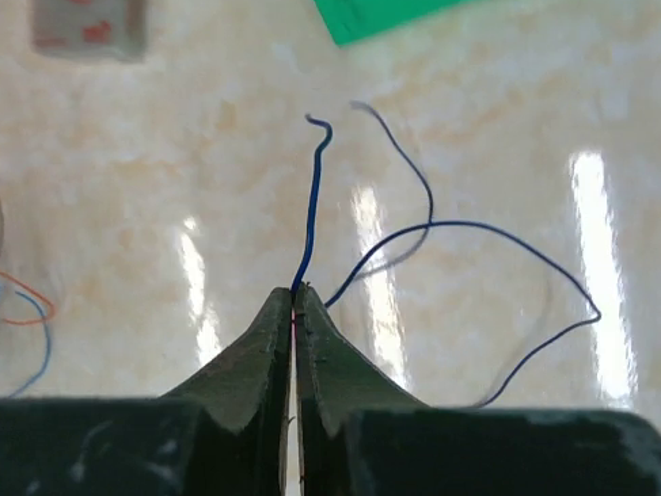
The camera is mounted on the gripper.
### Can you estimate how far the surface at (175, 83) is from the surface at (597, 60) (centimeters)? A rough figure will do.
25 centimetres

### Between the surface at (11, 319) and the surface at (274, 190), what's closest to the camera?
the surface at (274, 190)

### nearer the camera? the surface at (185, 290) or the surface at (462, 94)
the surface at (462, 94)

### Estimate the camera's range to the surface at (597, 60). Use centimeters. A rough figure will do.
28 centimetres

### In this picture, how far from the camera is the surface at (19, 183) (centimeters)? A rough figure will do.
38 centimetres

